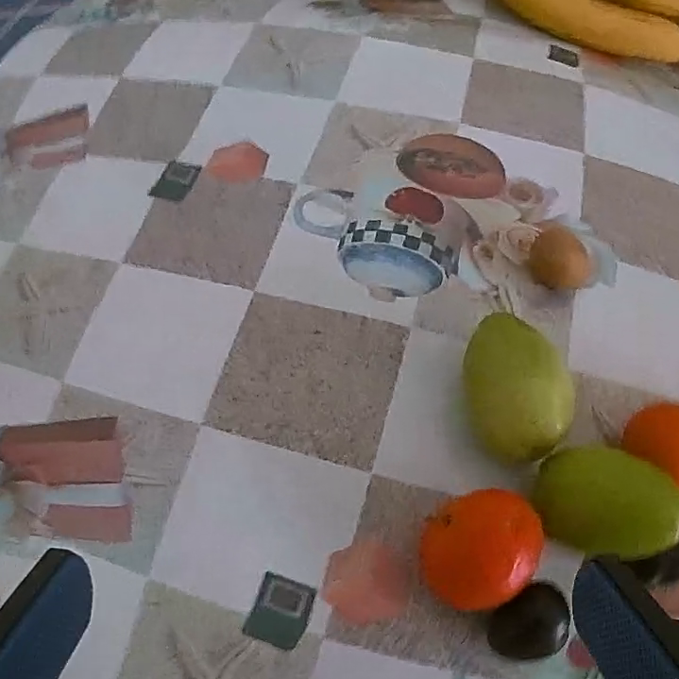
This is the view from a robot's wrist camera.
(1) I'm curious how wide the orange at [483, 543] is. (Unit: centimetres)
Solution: Just about 4.0 centimeters.
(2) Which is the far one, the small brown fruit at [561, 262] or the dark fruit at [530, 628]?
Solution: The small brown fruit, by depth.
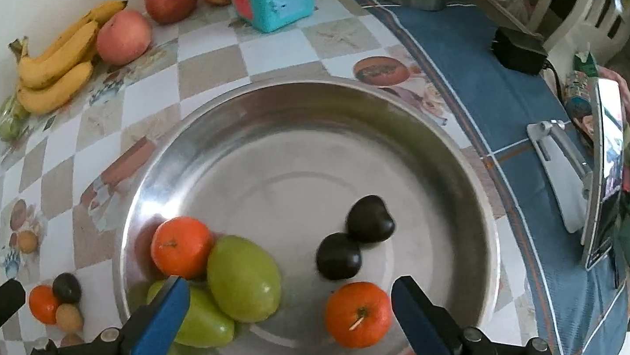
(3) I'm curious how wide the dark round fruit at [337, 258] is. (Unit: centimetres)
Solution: Just about 2.5 centimeters.
